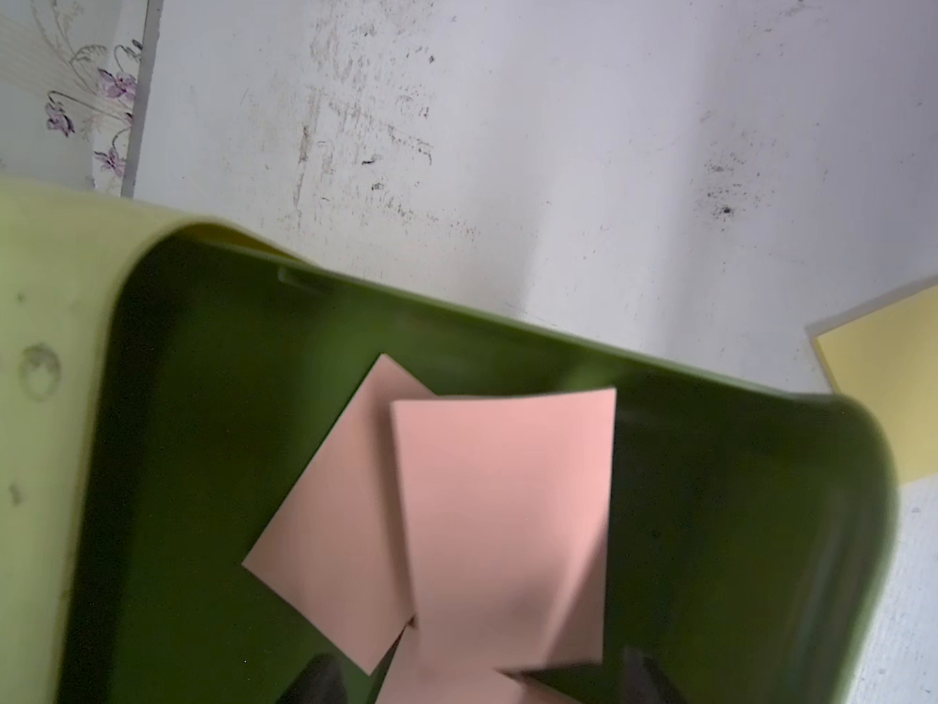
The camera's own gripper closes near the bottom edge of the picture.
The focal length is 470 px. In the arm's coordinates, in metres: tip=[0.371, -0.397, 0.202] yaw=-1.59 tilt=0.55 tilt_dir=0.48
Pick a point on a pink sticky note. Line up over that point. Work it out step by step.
Pink sticky note: at (480, 575)
Where the gripper would land: (532, 606)
Offset right in the picture: about -0.013 m
Offset up in the picture: about 0.009 m
Picture right, in the arm's axes = (cos(yaw), sin(yaw)) = (cos(-1.59), sin(-1.59)) = (-0.019, -1.000)
Picture up, in the arm's axes = (-sin(yaw), cos(yaw)) = (1.000, -0.019)
Move = offset right * picture right + offset up * picture up = -0.013 * (-0.019, -1.000) + 0.009 * (1.000, -0.019) = (0.009, 0.013) m
New position = tip + move = (0.371, -0.397) + (0.009, 0.013) = (0.380, -0.384) m
Distance to move = sqrt(0.009^2 + 0.013^2) = 0.016 m
Already lined up (within 0.02 m)? 0.016 < 0.02, so yes
